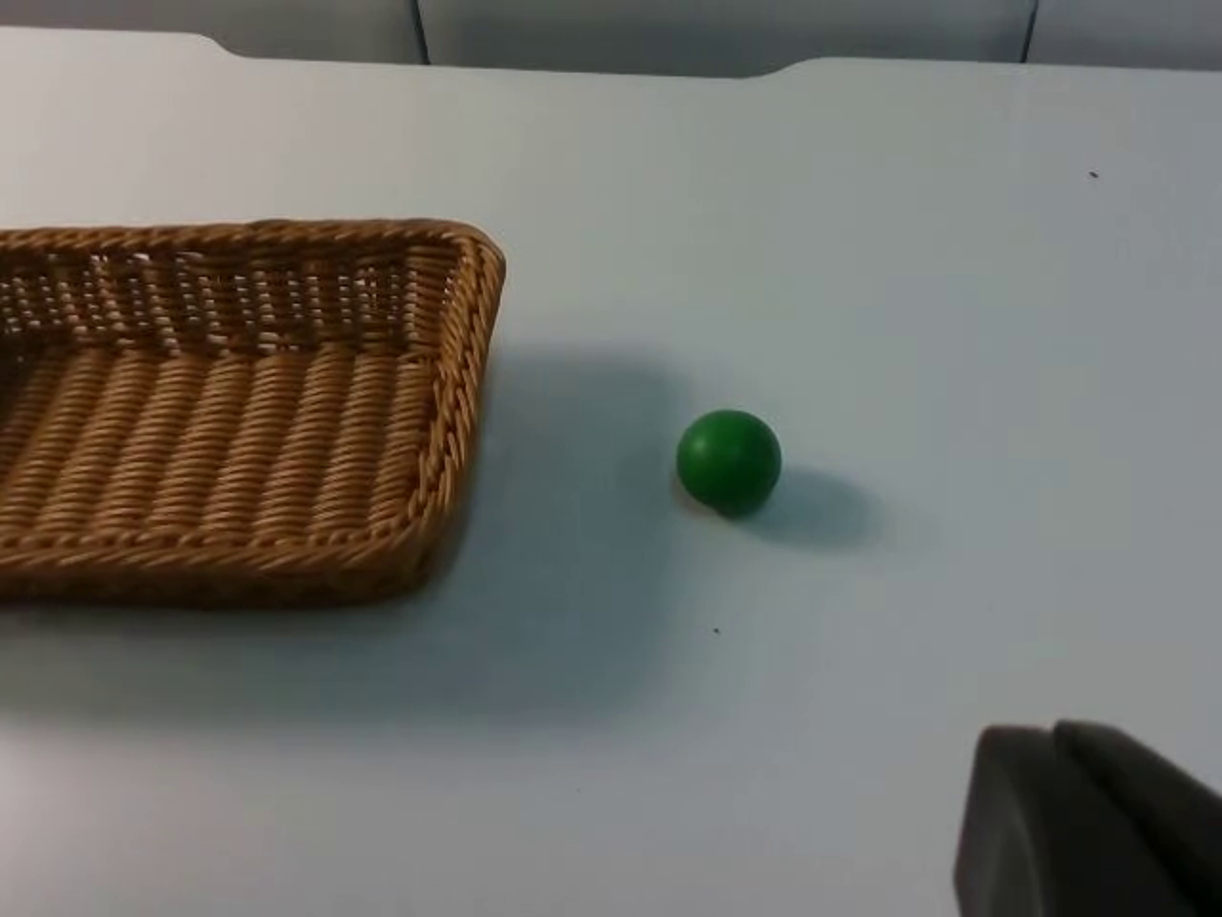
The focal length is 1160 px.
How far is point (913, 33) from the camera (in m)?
0.782
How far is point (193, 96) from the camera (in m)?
0.754
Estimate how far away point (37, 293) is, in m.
0.570
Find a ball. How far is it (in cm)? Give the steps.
Pixel: (730, 461)
Endpoints: (682, 435), (774, 485)
Apparent size = sqrt((774 - 682)^2 + (485 - 435)^2) = 105 px
Physical size: about 4.4 cm
Depth = focal length * physical size / apparent size = 1160 * 4.4 / 105 = 48.6 cm
